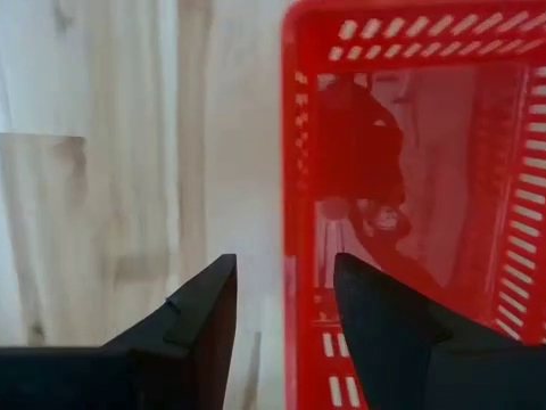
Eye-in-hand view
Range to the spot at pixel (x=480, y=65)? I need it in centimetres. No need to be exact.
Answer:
around 16 centimetres
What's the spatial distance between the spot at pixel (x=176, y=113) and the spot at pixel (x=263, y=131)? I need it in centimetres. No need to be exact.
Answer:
around 4 centimetres
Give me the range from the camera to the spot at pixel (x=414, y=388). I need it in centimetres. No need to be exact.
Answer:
around 6 centimetres
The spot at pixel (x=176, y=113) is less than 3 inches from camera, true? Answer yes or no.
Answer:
no
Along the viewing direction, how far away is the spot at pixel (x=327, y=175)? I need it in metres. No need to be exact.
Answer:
around 0.17 metres
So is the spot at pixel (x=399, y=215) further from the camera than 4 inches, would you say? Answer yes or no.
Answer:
yes
